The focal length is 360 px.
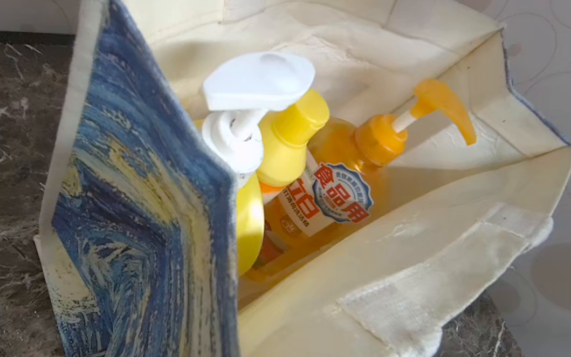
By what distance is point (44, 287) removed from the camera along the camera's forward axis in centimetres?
29.6

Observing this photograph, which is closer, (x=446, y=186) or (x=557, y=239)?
(x=446, y=186)

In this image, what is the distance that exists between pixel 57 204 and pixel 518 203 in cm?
32.8

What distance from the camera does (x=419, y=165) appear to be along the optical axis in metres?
0.36

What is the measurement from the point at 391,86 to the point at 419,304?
0.23 metres

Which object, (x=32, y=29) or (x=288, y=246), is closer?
(x=288, y=246)

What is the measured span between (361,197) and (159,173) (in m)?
0.19

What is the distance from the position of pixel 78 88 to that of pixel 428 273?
191 millimetres

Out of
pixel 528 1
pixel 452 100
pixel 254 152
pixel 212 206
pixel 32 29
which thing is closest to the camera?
pixel 212 206

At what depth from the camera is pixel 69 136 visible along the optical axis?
0.559 feet

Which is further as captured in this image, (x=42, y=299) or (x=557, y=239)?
(x=557, y=239)

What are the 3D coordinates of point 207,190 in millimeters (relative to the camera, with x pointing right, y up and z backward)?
(-27, -4, -121)

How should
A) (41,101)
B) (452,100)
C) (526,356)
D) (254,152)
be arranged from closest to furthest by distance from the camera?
(254,152)
(452,100)
(41,101)
(526,356)

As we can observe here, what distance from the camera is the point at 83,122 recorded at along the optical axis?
161 mm

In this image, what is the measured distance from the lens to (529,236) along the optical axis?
0.26m

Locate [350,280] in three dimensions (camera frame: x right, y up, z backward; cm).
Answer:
(3.0, -4.8, -18.8)

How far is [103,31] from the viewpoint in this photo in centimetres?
11.7

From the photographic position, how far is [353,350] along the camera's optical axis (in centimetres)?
13.6

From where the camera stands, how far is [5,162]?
32.3 centimetres

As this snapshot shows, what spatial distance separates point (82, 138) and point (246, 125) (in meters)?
0.09

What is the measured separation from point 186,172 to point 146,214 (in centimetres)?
5.9

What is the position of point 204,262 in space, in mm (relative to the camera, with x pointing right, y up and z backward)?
(-29, -27, -121)

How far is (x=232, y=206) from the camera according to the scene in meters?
0.11
